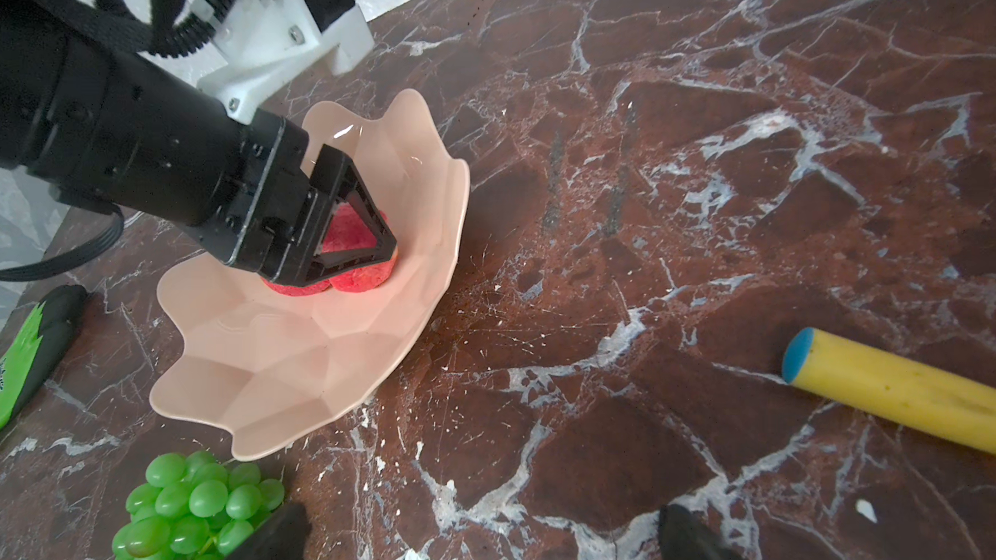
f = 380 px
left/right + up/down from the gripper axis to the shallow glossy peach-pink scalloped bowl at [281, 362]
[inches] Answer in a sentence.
The in-plane displacement from the gripper axis to the shallow glossy peach-pink scalloped bowl at [281, 362] amounts to 5.6 inches left and 2.9 inches down.

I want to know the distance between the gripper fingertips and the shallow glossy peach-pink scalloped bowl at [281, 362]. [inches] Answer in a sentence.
The separation between the fingertips and the shallow glossy peach-pink scalloped bowl at [281, 362] measures 9.2 inches.

